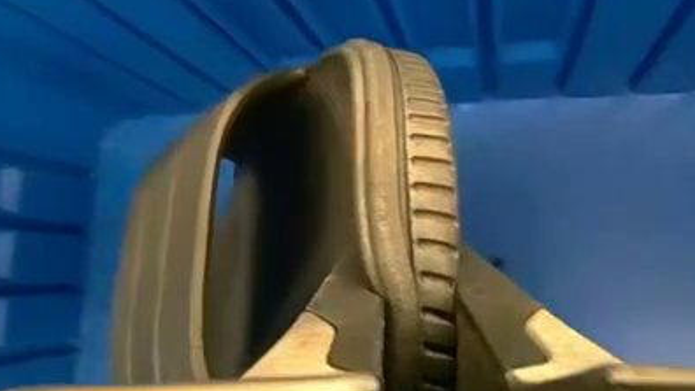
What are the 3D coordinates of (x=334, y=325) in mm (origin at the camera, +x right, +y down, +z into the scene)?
(-2, 16, 72)

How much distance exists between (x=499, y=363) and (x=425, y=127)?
2.18 inches

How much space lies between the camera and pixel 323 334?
0.228 ft

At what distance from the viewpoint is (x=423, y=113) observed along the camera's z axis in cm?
10.9

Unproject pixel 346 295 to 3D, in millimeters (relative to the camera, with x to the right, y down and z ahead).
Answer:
(0, 14, 82)

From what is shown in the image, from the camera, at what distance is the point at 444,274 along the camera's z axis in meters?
0.087

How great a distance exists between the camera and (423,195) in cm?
10.2

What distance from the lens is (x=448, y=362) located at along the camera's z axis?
8.1 centimetres

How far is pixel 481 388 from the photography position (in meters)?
0.067

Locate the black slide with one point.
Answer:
(364, 230)

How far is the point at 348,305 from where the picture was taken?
0.077 meters

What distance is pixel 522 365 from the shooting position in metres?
0.062
